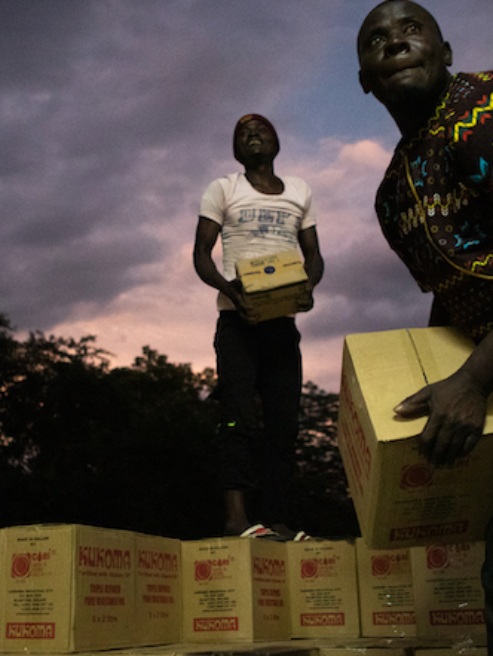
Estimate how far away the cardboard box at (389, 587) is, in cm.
272.7
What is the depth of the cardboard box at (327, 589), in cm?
284.8
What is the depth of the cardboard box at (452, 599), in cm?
252.3
